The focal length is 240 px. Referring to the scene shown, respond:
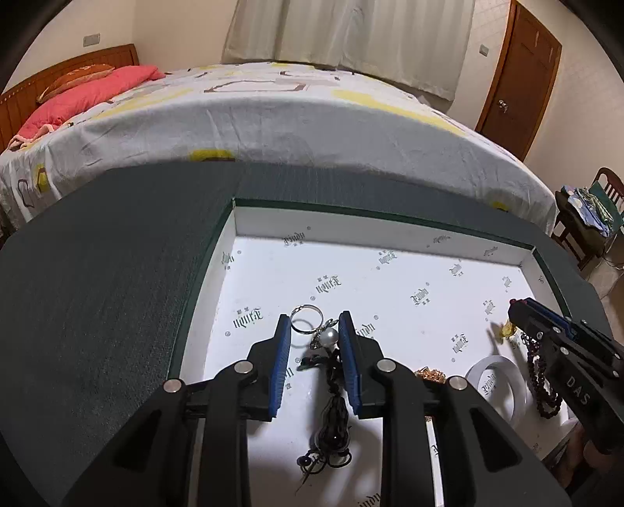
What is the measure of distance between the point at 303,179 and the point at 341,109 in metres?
0.136

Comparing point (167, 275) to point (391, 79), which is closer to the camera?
point (167, 275)

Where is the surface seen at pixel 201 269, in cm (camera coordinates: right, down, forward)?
(-6.3, 0.4, 12.2)

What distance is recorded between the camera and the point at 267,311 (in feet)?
0.475

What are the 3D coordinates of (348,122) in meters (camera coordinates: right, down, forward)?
(0.050, -0.209, 0.313)

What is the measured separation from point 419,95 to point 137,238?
1.908 metres

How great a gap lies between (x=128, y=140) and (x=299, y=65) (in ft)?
4.546

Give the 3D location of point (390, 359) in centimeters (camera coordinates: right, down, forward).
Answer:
(2.7, 3.6, 7.9)

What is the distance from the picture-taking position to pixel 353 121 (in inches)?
12.30

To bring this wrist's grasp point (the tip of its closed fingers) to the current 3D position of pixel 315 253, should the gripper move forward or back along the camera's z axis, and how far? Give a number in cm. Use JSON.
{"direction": "forward", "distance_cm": 5.2}

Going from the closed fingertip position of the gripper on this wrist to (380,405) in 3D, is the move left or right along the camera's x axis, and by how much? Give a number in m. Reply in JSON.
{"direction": "right", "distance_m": 0.020}

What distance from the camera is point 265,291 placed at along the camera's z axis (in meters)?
0.154

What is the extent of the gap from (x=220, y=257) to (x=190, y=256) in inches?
1.83

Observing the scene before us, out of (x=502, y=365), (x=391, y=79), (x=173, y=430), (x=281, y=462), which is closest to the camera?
(x=173, y=430)

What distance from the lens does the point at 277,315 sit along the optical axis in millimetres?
144

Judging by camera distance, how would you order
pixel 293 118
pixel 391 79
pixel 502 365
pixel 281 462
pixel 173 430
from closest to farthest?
pixel 173 430 < pixel 281 462 < pixel 502 365 < pixel 293 118 < pixel 391 79

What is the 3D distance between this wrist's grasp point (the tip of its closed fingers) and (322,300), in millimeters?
28

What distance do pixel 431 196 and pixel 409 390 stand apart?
326 mm

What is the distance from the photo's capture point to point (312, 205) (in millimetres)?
171

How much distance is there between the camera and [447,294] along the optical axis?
6.84 inches

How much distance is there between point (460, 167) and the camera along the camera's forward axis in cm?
34.5

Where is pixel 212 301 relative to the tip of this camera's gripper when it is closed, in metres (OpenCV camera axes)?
(-0.062, -0.011, 0.003)

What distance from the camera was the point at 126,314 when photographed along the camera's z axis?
12.9 cm

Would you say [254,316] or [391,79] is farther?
[391,79]

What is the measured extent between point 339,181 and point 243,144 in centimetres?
15.9

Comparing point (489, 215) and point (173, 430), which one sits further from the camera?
point (489, 215)

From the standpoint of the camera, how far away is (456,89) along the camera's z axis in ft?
4.041
